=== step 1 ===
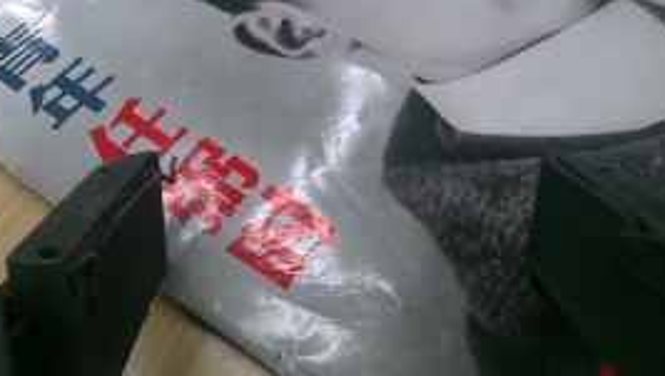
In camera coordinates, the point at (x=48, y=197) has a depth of 4.3 inches.
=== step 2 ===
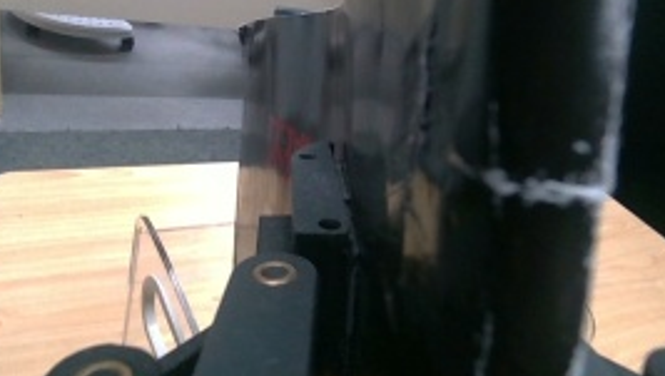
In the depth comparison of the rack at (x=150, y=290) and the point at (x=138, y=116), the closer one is the rack at (x=150, y=290).
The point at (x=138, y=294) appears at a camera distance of 12.1 inches.
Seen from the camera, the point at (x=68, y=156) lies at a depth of 56.0 inches.
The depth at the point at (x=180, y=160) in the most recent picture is 61.5 inches.
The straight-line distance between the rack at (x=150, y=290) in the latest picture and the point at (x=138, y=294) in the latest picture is 1.5 inches.
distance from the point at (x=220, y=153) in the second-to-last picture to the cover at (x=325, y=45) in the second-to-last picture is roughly 1.5 inches
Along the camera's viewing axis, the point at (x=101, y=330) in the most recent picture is 15.1 inches out.
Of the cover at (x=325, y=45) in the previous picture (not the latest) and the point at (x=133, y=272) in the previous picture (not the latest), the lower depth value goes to the point at (x=133, y=272) in the previous picture (not the latest).
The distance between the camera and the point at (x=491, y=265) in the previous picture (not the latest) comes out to 4.2 inches.
